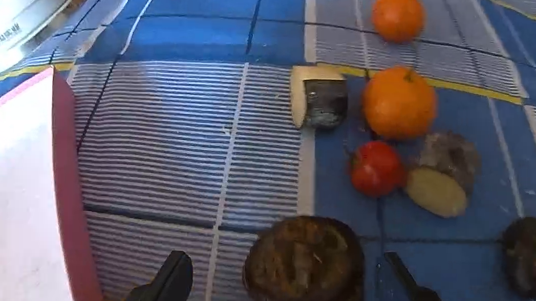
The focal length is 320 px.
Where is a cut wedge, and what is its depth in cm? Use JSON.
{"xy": [320, 97], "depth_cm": 14.4}
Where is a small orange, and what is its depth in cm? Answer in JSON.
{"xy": [398, 16], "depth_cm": 18.4}
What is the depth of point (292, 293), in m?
0.107
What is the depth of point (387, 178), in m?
0.137
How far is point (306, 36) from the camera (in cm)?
20.3
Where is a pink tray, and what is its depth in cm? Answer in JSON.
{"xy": [63, 143], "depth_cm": 13.7}
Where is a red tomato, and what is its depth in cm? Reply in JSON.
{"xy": [376, 168], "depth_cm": 13.6}
